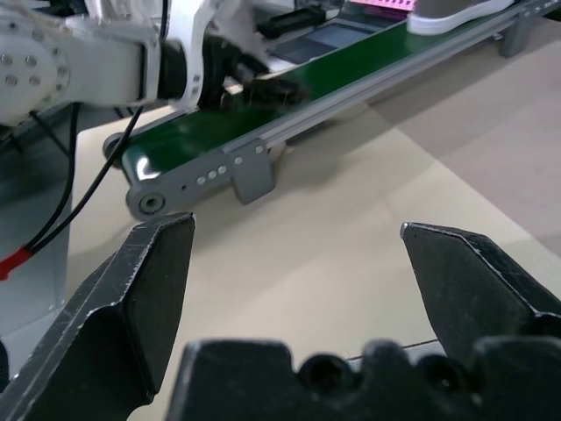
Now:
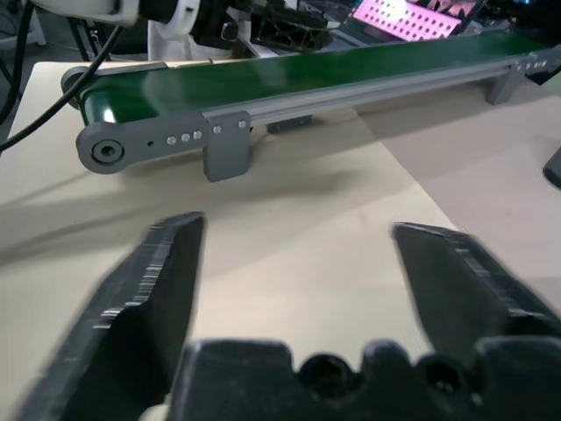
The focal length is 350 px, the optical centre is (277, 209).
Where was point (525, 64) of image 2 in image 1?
[533, 8]
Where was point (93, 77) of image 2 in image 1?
[128, 140]
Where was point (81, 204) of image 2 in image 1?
hidden
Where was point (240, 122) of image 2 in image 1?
[257, 147]
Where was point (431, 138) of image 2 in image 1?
[447, 110]
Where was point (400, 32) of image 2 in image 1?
[400, 4]
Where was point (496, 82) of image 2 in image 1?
[507, 33]
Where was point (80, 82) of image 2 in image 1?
[118, 148]
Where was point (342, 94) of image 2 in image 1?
[346, 95]
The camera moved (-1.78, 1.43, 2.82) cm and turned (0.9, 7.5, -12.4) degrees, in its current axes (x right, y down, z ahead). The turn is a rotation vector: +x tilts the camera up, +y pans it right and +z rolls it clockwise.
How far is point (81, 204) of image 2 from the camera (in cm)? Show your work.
Match in image 1: hidden, so can't triangulate
Depth by eye: about 28.9 cm
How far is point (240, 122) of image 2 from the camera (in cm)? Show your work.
Match in image 1: (257, 147)
Lens distortion: small
With the camera's turn undone = (257, 147) rotated by (-0.9, -7.5, 12.4) degrees = (224, 144)
Shift in y = 144 - 122 = 22 px
Pixels from centre = 144 - 209 = -65 px
Depth = (focal length * move down - pixels from centre * move ahead) / shift = (350 * 1.43 - (-65) * 2.82) / 22 = (500.5 - (-183.3)) / 22 = 683.8 / 22 = 31.1 cm
